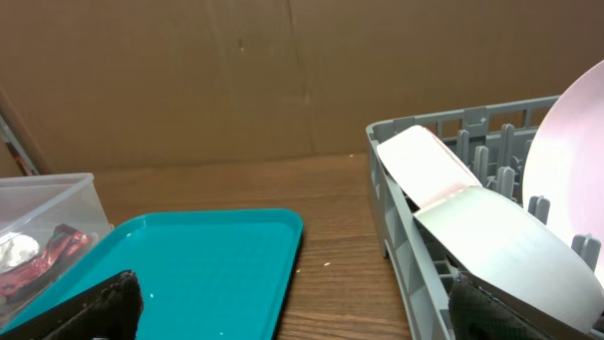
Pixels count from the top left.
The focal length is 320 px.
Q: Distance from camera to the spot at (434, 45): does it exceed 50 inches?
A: no
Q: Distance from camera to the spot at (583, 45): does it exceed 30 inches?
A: no
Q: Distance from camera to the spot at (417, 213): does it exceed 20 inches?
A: no
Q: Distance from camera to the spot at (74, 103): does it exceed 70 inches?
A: no
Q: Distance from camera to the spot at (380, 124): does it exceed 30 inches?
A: no
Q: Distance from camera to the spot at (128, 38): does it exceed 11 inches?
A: yes
